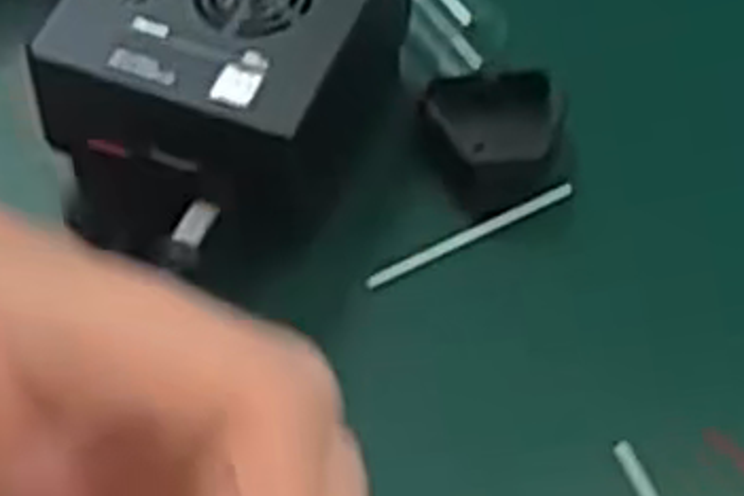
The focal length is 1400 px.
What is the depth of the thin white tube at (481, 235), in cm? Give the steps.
Edge pixels: (365, 286), (574, 188)
Actual size ≈ 6.0 cm
Size in pixels = √((574 − 365)² + (286 − 188)²) = 231 px
Distance from the camera = focal length × actual size ÷ size in pixels = 1400 × 6.0 ÷ 231 = 36.4 cm
